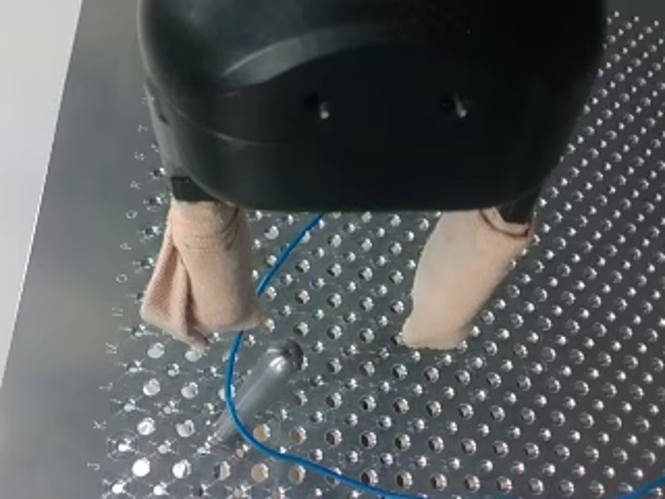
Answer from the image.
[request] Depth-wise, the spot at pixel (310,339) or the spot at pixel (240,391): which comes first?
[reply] the spot at pixel (240,391)
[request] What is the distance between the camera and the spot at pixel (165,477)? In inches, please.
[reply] 12.2 inches
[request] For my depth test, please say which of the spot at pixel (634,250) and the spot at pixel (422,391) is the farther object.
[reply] the spot at pixel (634,250)
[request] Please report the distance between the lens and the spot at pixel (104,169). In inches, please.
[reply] 14.6 inches
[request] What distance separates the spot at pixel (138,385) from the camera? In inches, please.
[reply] 12.8 inches
